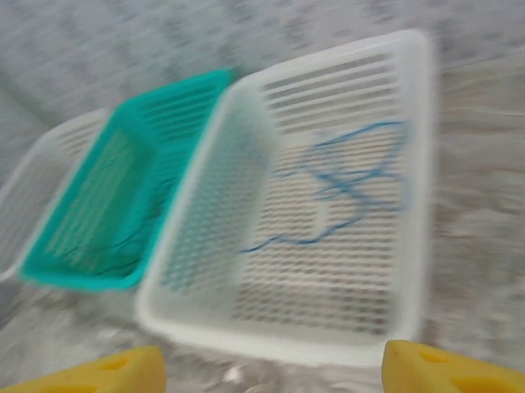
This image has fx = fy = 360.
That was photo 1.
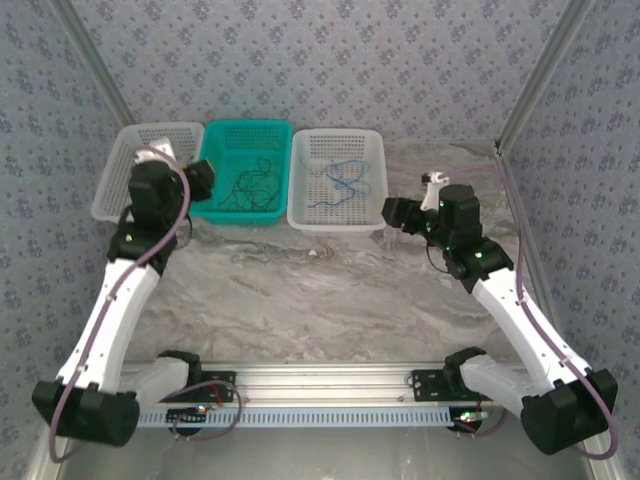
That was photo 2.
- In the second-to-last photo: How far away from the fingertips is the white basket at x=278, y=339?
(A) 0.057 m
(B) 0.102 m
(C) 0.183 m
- C
